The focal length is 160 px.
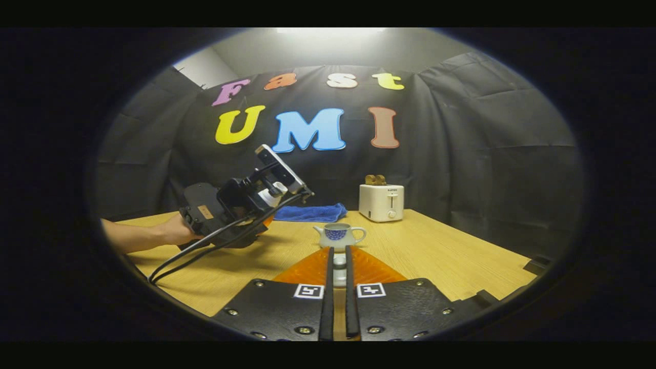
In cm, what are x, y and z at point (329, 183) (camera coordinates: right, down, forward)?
(0.7, -6.9, 72.4)

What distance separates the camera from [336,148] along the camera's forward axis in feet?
2.289

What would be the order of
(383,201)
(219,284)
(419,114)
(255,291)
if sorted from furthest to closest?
(419,114)
(383,201)
(219,284)
(255,291)

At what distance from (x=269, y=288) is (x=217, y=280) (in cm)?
20.3

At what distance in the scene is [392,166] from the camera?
2.315ft

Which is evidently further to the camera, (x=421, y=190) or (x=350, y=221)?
(x=421, y=190)

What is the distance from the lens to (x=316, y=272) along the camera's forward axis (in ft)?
0.314

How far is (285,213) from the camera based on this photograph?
1.923 feet

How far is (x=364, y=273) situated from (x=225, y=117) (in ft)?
3.541

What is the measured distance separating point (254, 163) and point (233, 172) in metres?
0.146

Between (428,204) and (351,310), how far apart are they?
79.9 cm

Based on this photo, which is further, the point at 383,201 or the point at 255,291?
the point at 383,201

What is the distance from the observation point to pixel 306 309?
0.051 m

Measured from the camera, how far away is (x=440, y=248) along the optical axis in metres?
0.274

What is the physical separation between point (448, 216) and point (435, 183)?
218 millimetres

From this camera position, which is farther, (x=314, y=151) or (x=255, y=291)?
(x=314, y=151)

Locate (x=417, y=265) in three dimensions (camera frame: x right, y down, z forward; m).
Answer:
(0.168, 0.147, 0.226)

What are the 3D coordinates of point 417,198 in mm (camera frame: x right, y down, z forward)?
(461, 10, 705)

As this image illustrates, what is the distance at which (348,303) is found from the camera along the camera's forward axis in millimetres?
61

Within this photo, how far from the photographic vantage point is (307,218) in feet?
1.899

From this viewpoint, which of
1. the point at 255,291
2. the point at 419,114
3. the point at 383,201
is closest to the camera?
the point at 255,291

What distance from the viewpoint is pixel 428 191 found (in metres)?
0.666

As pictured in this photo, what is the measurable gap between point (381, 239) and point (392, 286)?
0.336 m
